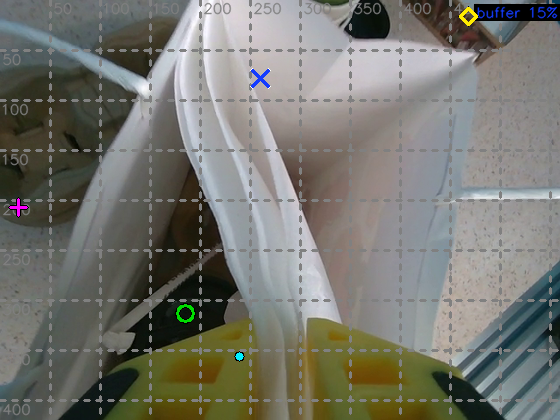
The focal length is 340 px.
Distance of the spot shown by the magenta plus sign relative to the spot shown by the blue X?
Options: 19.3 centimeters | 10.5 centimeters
19.3 centimeters
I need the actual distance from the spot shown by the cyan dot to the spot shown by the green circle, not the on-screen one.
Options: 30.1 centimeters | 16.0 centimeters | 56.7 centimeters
16.0 centimeters
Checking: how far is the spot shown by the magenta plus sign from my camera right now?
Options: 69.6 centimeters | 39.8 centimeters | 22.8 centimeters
22.8 centimeters
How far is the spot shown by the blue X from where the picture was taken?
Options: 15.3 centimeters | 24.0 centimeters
15.3 centimeters
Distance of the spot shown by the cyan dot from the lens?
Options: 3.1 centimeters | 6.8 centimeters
6.8 centimeters
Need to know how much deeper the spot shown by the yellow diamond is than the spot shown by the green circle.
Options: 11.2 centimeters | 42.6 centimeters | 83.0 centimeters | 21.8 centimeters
21.8 centimeters
